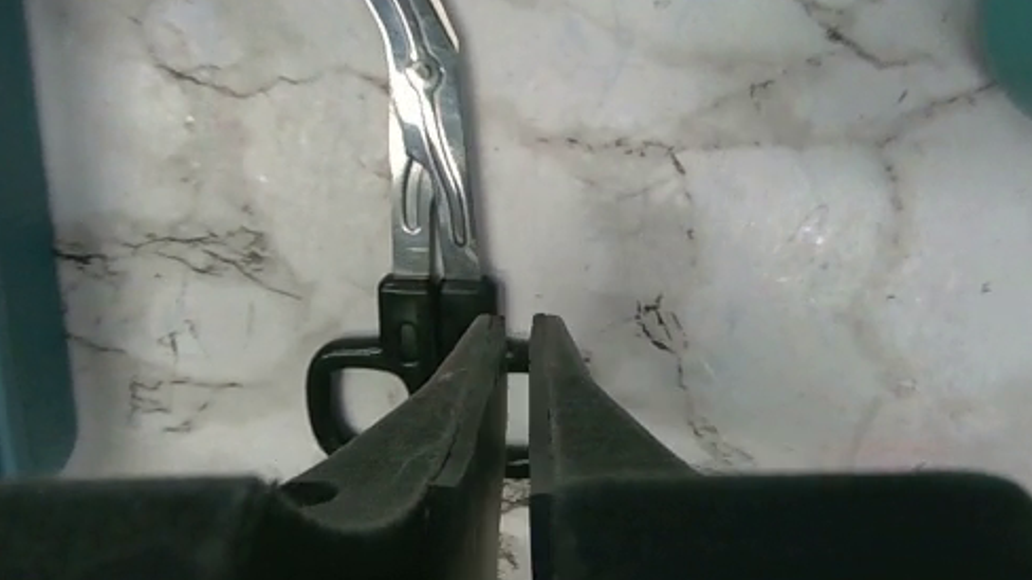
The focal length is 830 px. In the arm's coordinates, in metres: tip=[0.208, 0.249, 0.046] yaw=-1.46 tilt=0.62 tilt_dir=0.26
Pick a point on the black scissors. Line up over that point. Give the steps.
Black scissors: at (436, 291)
Where the gripper would land: (538, 284)
Gap right in the picture ~ -0.021 m
Gap up in the picture ~ -0.002 m
Picture right, in the arm's axes = (cos(yaw), sin(yaw)) = (cos(-1.46), sin(-1.46)) = (0.111, -0.994)
Picture up, in the arm's axes = (-sin(yaw), cos(yaw)) = (0.994, 0.111)
Move = gap right * picture right + gap up * picture up = -0.021 * (0.111, -0.994) + (-0.002) * (0.994, 0.111) = (-0.004, 0.021) m
New position = tip + move = (0.208, 0.249) + (-0.004, 0.021) = (0.204, 0.270) m
Distance to move = sqrt((-0.004)**2 + 0.021**2) = 0.021 m
Lined up before the move (within 0.02 m)? 0.021 >= 0.02, so no
